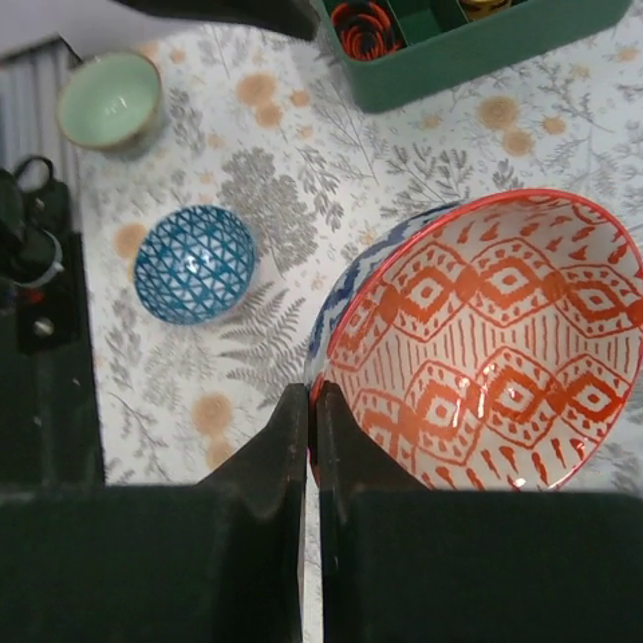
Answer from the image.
Q1. To blur out the part of the red-patterned bowl at pixel (485,355) for privacy, which half of the image should I blur, left or right?
A1. Right

Q2. For someone behind the camera facing the same way, is the red-patterned bowl at pixel (485,355) on their left-hand side?
A2. No

